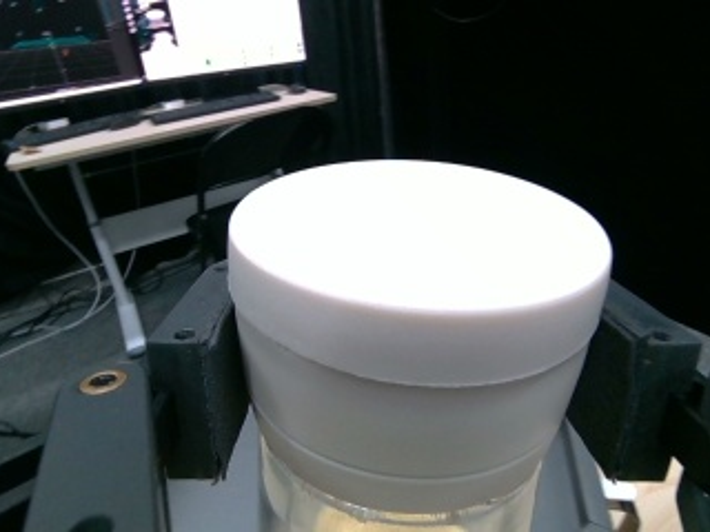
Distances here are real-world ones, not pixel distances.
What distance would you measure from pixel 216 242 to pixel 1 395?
2.823 feet

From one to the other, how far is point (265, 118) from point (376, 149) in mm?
1364

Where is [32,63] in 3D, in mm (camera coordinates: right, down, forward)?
(-1100, -693, 1632)

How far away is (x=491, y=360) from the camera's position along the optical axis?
54 mm

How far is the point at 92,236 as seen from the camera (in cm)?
182.1

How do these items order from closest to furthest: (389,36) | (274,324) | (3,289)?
(274,324), (389,36), (3,289)

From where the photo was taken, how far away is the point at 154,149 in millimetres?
1937

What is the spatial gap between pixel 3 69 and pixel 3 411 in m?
1.113

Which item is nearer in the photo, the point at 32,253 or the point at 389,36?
the point at 389,36

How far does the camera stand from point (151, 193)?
199.5 cm

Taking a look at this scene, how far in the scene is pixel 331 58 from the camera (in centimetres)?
234.5

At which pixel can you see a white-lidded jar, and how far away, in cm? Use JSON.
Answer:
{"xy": [418, 333], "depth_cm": 5.2}

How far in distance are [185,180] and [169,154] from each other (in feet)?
0.436

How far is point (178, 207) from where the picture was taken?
201.3 centimetres

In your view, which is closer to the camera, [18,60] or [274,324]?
[274,324]

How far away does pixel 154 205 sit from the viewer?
2019 mm

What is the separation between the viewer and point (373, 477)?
6.3cm

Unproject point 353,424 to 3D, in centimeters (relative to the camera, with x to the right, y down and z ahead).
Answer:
(0.0, 1.9, 5.9)
